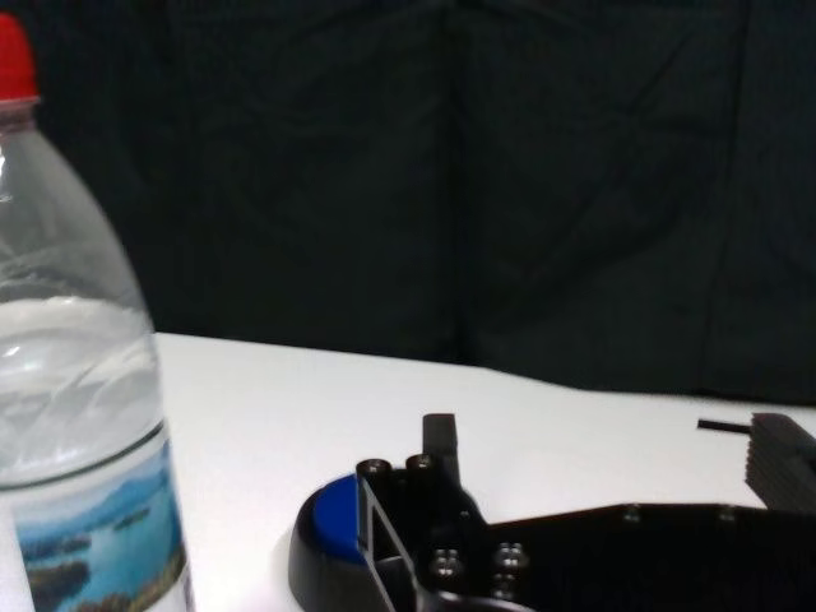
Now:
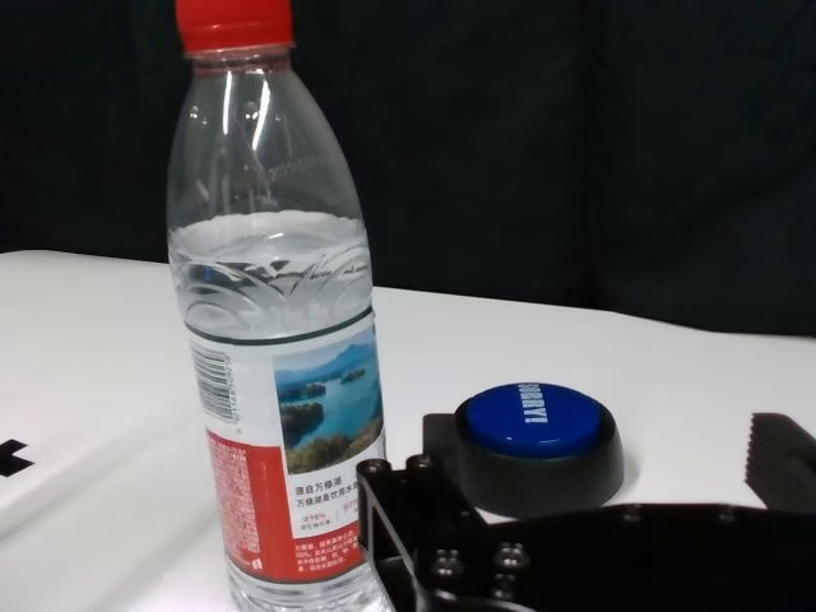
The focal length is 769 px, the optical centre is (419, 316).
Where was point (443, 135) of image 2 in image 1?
[301, 181]
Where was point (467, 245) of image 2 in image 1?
[331, 298]
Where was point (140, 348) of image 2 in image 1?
out of view
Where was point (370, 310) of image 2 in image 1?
[159, 428]
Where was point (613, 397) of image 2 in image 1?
[483, 472]
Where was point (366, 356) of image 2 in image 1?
[151, 490]
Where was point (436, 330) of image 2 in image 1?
[296, 394]
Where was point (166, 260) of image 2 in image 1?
out of view
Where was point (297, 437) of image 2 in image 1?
[54, 604]
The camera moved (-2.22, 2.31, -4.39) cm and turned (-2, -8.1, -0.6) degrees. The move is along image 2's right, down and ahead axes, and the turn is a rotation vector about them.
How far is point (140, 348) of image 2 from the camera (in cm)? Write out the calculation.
In image 1: out of view, so can't triangulate
Depth ≈ 56.7 cm
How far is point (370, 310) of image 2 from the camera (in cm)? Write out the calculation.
In image 1: (159, 428)
Lens distortion: small
Corrected for the turn = (159, 428) rotated by (2, 8.1, 0.6) degrees = (275, 395)
Shift in x = 275 - 370 = -95 px
Pixels from centre = 275 - 419 = -144 px
Depth = (focal length * move right - pixels from centre * move ahead) / shift = (769 * (-2.22) - (-144) * (-4.39)) / (-95) = (-1707.18 - 632.16) / (-95) = -2339.34 / (-95) = 24.6 cm
